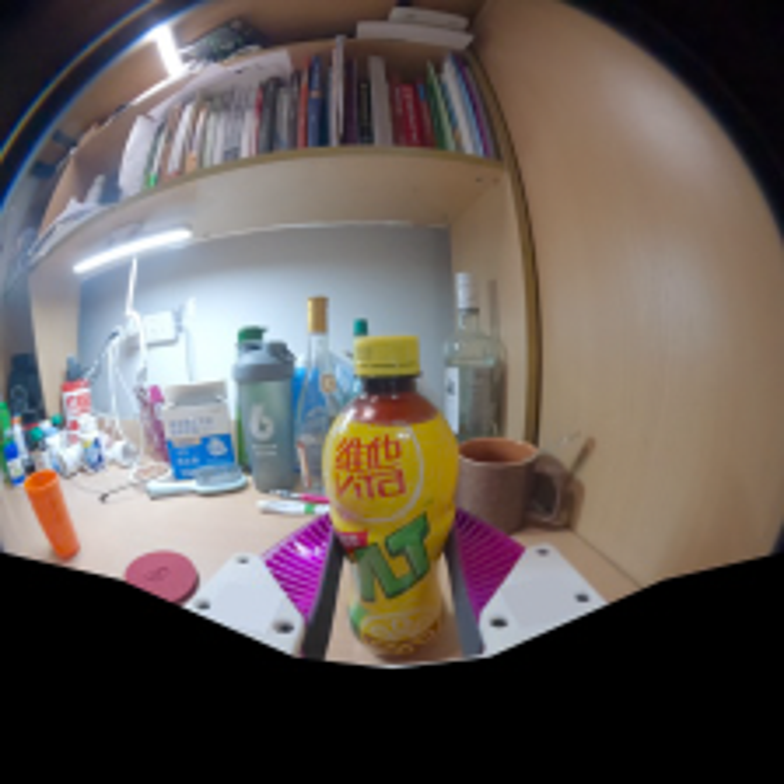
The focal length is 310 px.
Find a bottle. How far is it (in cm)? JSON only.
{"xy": [390, 460], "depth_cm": 10.0}
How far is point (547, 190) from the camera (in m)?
0.283
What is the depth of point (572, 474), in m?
0.303
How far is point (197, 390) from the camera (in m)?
0.432
